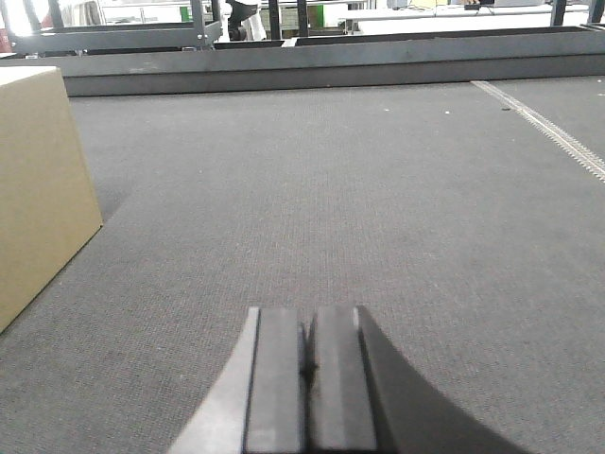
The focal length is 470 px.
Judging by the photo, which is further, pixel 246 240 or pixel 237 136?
pixel 237 136

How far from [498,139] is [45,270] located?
21.26 inches

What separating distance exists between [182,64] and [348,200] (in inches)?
22.34

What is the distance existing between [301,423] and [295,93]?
2.775ft

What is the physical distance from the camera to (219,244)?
16.42 inches

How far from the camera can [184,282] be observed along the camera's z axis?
36.9 cm

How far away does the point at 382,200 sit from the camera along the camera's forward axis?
1.565 ft

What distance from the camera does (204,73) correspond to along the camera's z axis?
90.3cm

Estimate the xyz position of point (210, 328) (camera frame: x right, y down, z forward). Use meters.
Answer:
(-0.061, 0.079, 0.315)

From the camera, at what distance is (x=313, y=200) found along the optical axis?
0.484 m

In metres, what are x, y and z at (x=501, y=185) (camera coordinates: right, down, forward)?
(0.209, -0.026, 0.490)

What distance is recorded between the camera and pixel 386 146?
61.1 centimetres

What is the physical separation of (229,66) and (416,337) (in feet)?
2.357

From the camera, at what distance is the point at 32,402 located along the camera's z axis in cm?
27.4

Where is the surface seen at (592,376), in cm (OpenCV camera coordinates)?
(16.3, 9.3, 26.3)

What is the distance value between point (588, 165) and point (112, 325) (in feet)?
1.668

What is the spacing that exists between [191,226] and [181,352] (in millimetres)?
173

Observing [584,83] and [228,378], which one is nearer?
[228,378]

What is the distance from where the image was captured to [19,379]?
0.954 feet

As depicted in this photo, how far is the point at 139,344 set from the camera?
0.309 meters

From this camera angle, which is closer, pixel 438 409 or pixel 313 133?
pixel 438 409

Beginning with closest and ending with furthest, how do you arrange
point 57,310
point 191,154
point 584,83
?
point 57,310 < point 191,154 < point 584,83

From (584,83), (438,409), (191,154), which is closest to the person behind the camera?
(438,409)
